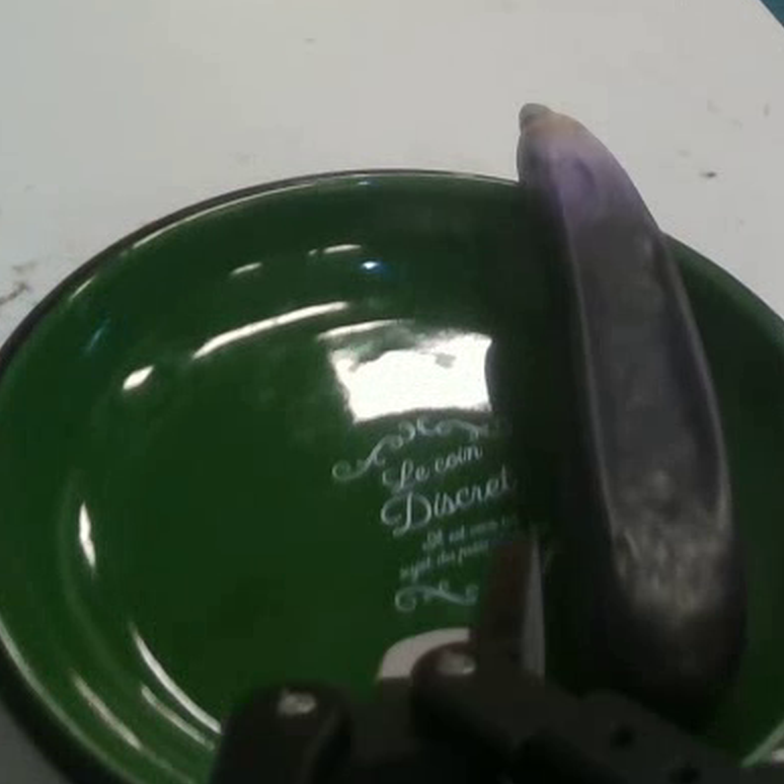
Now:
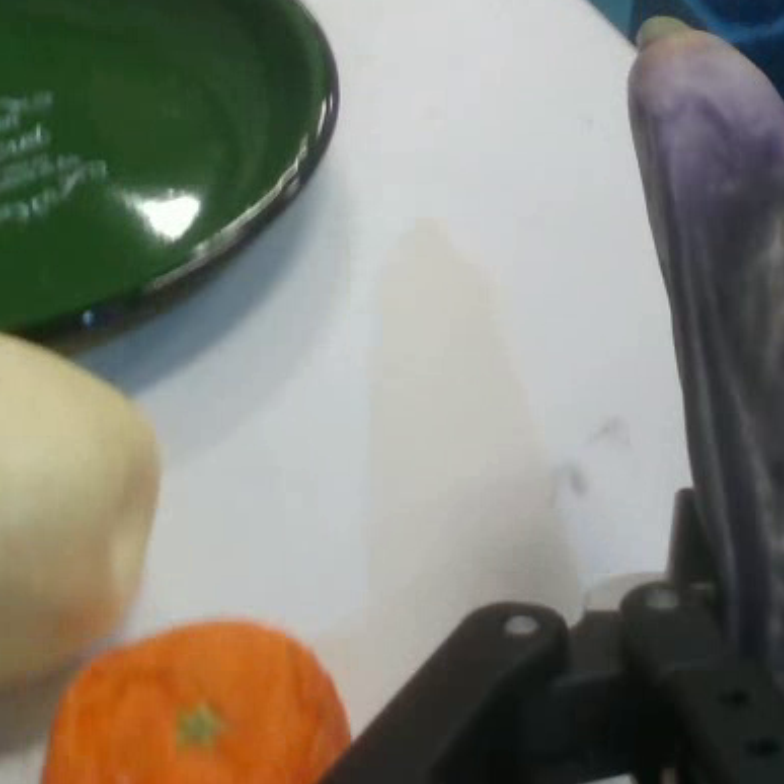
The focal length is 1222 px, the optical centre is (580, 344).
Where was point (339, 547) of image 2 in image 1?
out of view
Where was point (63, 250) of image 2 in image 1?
[546, 662]
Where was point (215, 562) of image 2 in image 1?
out of view
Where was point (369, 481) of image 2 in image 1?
out of view
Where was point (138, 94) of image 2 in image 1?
hidden
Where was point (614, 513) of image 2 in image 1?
out of view
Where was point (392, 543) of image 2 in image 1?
out of view
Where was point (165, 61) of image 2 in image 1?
hidden
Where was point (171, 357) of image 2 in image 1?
out of view
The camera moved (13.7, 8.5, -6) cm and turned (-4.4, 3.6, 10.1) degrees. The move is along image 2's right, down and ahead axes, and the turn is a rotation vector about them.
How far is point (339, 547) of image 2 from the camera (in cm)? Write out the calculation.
Match in image 1: out of view, so can't triangulate
Depth by eye ≈ 30.6 cm
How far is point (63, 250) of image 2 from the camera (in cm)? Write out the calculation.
Match in image 1: (546, 662)
Lens distortion: small
With the camera's turn undone = (546, 662) rotated by (4.4, -3.6, -10.1) degrees = (518, 572)
Shift in x = 518 - 63 = 455 px
Pixels from centre = 518 - 580 = -62 px
Depth = (focal length · move right - pixels from centre · move ahead) / shift = (1222 · 13.7 - (-62) · (-6)) / 455 = (16741.4 - 372) / 455 = 16369.4 / 455 = 36.0 cm
